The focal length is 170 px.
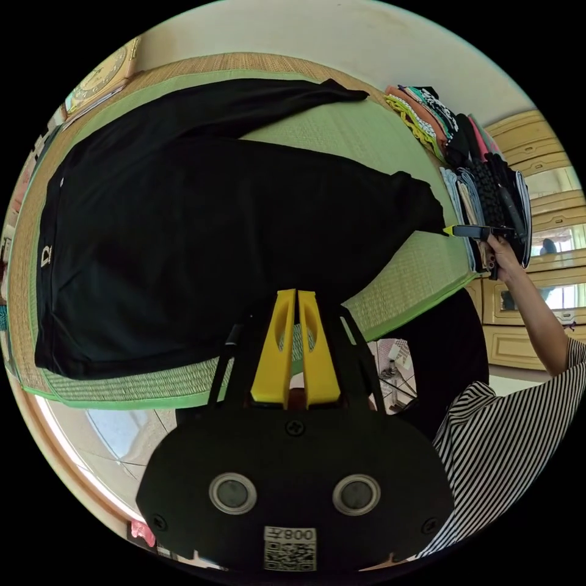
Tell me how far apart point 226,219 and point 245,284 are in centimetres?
7.6

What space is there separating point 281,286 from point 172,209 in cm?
15.4

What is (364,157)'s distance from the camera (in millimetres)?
276

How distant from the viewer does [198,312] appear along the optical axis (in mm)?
151

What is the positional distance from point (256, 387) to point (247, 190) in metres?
0.203

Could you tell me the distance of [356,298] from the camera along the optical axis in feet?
0.771

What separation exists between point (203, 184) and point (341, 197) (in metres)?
0.188

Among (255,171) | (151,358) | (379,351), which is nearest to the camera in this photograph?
(151,358)

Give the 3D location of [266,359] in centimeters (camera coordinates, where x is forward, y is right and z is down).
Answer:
(7.5, -1.4, 2.8)

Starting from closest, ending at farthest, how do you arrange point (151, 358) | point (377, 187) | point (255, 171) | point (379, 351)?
point (151, 358), point (255, 171), point (377, 187), point (379, 351)

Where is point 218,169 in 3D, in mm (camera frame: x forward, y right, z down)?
(163, -95, -159)

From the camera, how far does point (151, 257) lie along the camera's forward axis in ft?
0.449

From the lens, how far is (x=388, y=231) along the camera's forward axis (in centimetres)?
25.4

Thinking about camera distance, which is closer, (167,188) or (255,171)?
(167,188)

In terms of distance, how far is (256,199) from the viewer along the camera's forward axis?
18.0cm

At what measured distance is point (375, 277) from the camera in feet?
0.799

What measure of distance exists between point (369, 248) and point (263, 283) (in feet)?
0.545

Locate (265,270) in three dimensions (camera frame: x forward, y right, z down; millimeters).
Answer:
(181, -33, -31)

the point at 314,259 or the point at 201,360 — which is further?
the point at 314,259

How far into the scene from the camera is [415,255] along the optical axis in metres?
0.298

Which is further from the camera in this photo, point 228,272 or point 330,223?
point 330,223

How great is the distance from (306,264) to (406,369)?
1302 millimetres

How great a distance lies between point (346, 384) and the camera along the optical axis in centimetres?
6.5
